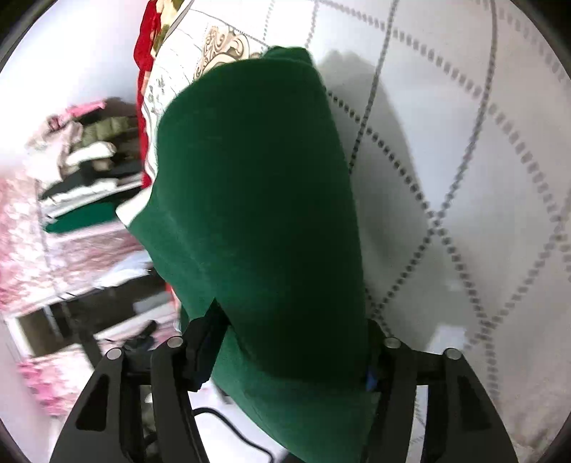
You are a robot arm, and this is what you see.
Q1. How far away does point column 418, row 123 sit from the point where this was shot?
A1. 0.092 metres.

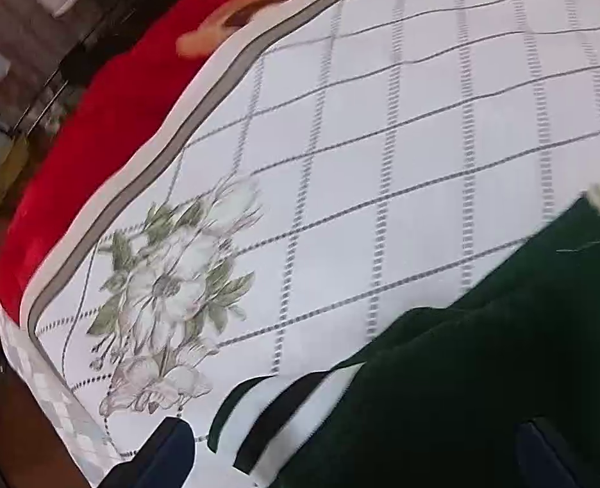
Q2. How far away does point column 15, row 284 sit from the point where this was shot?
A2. 0.312 metres.

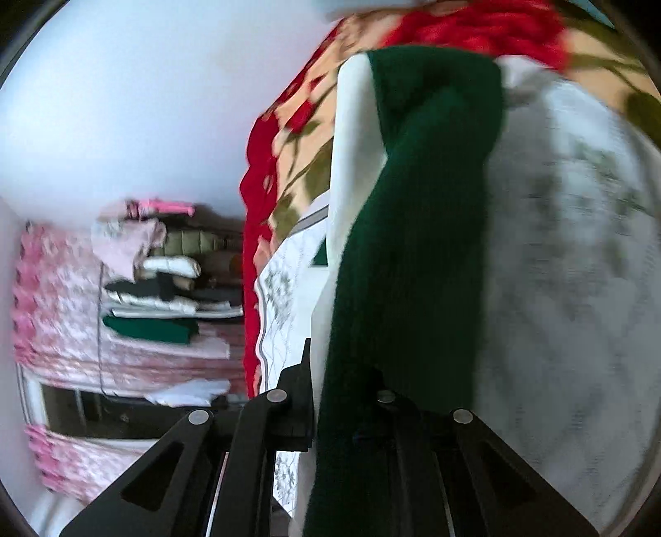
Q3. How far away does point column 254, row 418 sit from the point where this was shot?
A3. 0.067 metres.

